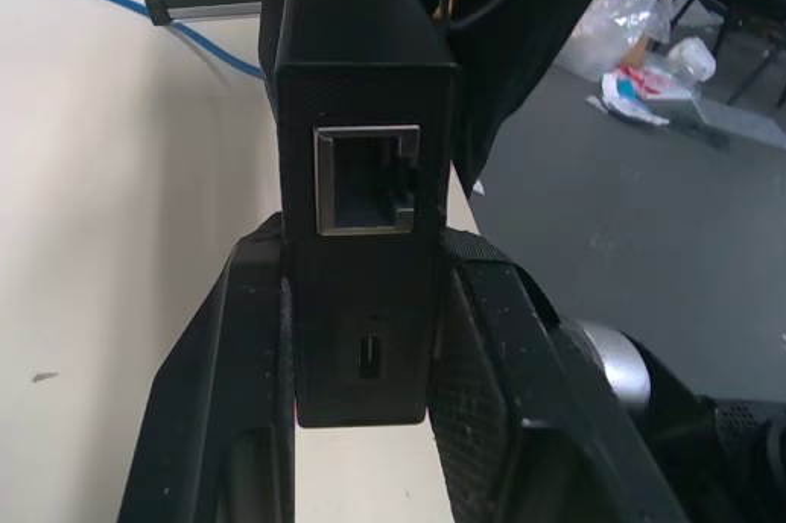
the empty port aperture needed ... 1.3 cm.
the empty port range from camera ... 7.6 cm.
